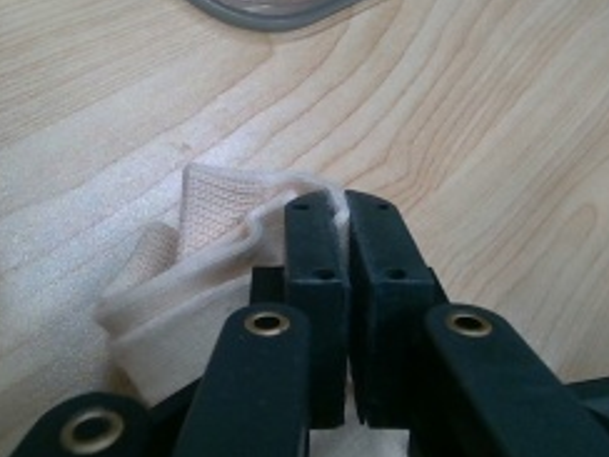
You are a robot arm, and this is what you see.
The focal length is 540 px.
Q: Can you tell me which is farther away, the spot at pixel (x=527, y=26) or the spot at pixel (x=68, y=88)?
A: spot at pixel (x=527, y=26)
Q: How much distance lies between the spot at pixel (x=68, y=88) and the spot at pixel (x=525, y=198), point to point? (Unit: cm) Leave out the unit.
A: 15.7
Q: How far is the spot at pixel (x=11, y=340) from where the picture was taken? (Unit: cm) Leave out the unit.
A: 11.4
